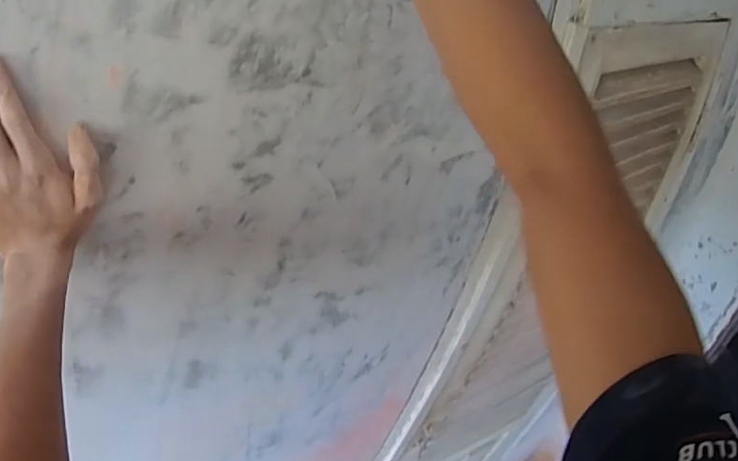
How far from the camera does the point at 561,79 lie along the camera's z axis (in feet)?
1.046

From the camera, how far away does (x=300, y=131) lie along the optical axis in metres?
0.503

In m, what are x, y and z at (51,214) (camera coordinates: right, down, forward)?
(-0.231, -0.006, 0.381)

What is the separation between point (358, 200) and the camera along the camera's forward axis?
1.986 feet

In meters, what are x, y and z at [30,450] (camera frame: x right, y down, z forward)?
(-0.198, 0.151, 0.305)

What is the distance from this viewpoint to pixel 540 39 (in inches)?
12.65

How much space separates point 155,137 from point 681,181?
124.4cm

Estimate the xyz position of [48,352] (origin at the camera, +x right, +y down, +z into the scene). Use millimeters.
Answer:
(-216, 95, 357)

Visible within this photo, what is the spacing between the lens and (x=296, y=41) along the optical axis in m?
0.445

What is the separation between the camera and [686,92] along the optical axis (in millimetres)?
1004

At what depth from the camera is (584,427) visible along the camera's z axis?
0.256 meters

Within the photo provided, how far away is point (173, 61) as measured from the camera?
39.3cm

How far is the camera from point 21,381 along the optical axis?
0.327 meters
